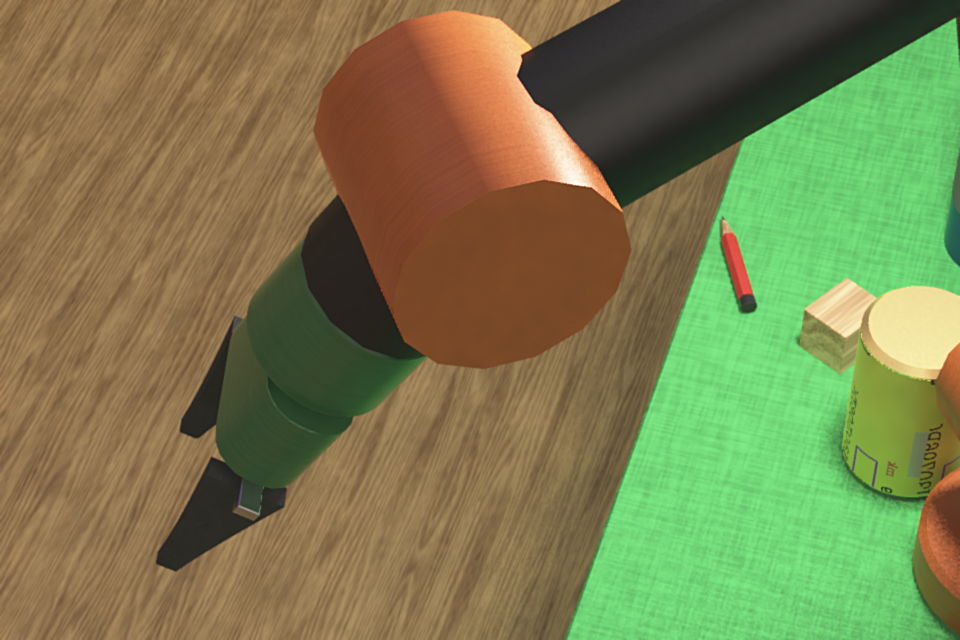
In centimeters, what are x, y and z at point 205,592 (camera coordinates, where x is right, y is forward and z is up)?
(-25.4, 240.3, -25.2)

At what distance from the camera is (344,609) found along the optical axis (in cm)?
239.0

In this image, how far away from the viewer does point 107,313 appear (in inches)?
104.52

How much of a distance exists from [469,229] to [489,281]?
0.102 ft

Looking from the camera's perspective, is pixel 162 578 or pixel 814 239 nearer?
pixel 814 239

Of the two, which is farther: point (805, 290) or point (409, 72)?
point (805, 290)

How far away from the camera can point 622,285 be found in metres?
2.688

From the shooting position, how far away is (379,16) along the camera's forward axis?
299.3 centimetres

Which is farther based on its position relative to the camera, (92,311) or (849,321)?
(92,311)

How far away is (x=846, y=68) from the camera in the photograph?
3.500 ft

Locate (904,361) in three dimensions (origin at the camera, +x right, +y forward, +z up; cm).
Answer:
(23.9, 146.8, -2.3)

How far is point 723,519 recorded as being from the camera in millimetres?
1529

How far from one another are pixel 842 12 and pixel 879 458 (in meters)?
0.522

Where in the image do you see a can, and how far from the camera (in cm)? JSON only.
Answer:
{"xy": [902, 393], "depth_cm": 147.7}

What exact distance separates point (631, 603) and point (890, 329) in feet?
0.706

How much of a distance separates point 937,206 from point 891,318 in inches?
9.77

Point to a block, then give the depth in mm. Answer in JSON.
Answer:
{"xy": [835, 325], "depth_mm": 1594}

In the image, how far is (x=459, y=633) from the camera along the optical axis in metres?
2.371

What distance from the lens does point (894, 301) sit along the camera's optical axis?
4.925 ft
